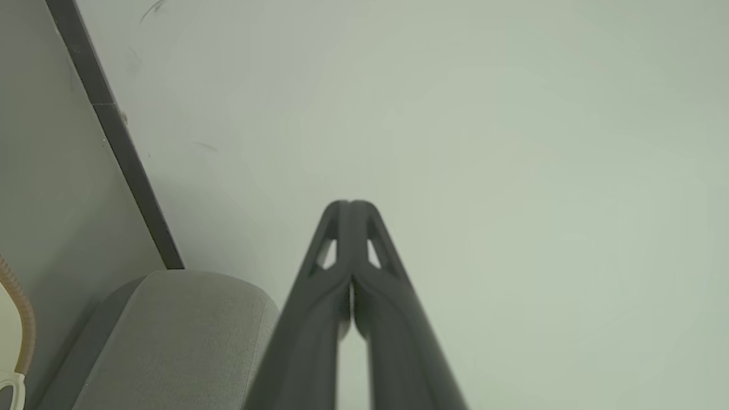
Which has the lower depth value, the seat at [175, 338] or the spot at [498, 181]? The seat at [175, 338]
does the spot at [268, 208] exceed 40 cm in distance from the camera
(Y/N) Y
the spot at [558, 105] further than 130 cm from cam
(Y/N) N
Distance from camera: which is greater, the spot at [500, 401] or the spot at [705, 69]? The spot at [500, 401]
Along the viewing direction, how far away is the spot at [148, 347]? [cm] 64.0 cm
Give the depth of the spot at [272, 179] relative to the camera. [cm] 86.8 cm
